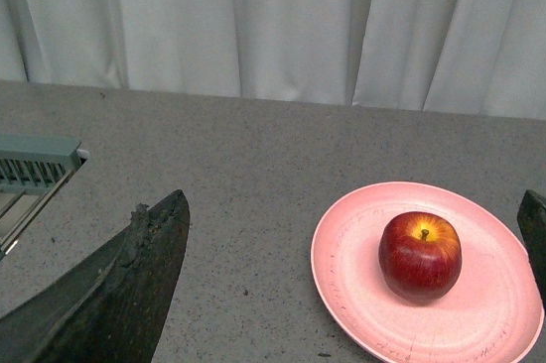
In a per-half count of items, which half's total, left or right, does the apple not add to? Left.
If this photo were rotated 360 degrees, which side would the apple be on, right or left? Right.
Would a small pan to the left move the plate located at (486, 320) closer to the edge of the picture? Yes.
